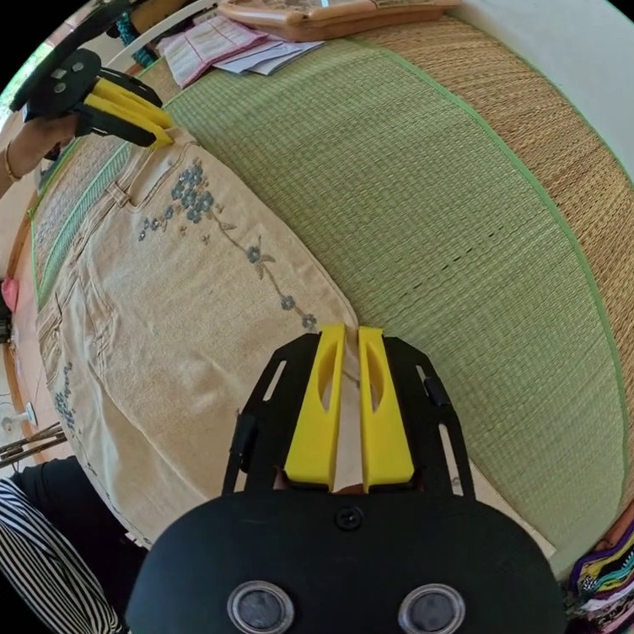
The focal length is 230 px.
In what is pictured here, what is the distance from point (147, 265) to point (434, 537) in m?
0.261

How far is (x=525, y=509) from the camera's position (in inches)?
5.08

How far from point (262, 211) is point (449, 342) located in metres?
0.170

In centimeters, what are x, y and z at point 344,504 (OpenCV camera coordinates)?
(0.5, 4.3, 4.4)

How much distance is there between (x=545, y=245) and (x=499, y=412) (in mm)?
146

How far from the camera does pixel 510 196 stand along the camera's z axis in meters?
0.135

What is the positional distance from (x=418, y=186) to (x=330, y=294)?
0.345ft

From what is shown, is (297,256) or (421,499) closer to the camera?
(421,499)

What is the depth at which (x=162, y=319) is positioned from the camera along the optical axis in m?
0.186

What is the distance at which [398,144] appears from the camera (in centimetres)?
15.2

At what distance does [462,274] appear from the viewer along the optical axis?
14.7 cm

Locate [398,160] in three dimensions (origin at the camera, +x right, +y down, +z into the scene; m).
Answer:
(0.058, -0.122, 0.153)

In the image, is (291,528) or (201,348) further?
(201,348)

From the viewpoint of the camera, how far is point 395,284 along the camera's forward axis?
0.158 m

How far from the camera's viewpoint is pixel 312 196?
0.545 feet

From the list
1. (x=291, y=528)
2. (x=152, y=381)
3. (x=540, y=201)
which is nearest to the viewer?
(x=291, y=528)

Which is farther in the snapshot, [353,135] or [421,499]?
[353,135]

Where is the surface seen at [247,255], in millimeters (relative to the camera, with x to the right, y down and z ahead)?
(-52, -46, 170)

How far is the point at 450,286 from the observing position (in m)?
0.150

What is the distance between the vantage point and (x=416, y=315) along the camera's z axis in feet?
0.510

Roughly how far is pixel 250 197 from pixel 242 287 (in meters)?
0.072

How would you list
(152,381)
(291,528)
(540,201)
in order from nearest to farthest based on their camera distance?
(291,528) → (540,201) → (152,381)

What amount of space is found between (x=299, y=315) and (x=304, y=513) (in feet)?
0.421
